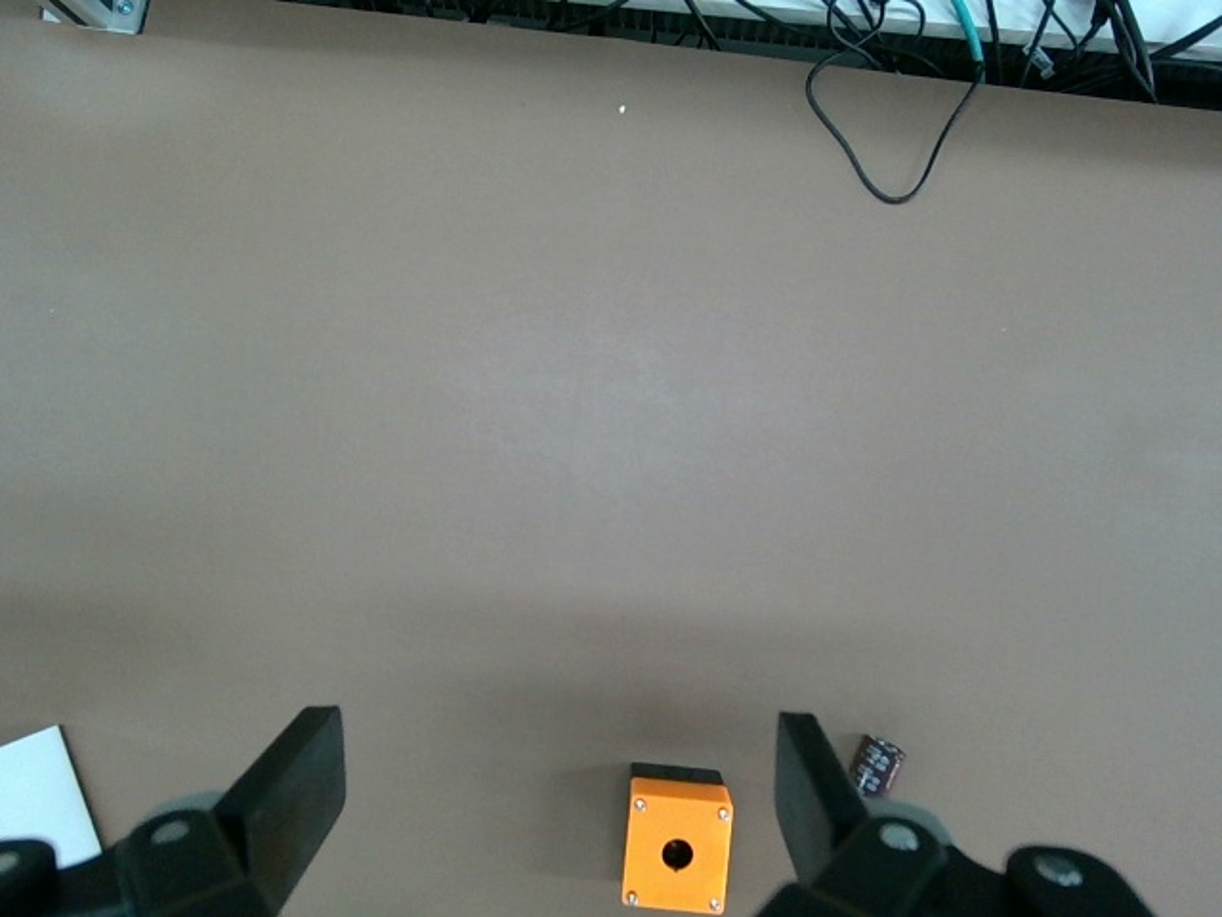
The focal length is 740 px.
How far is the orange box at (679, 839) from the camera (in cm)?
53.0
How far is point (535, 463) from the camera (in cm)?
58.7
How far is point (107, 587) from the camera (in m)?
0.59
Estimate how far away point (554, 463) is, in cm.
58.7
